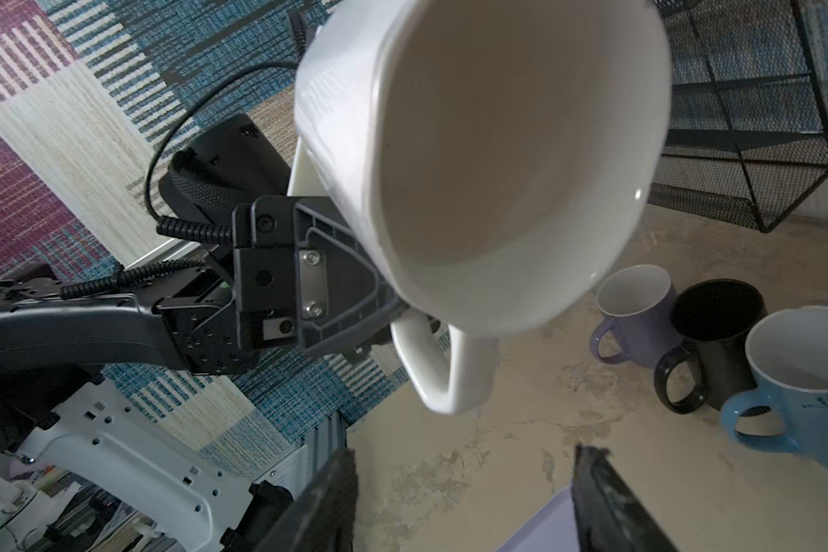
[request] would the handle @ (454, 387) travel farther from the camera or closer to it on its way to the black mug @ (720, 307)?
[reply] farther
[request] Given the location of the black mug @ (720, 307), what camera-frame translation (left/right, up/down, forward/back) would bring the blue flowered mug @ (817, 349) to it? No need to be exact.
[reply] 3 cm left; 2 cm up; 9 cm forward
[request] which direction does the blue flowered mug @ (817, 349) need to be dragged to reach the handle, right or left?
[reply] left
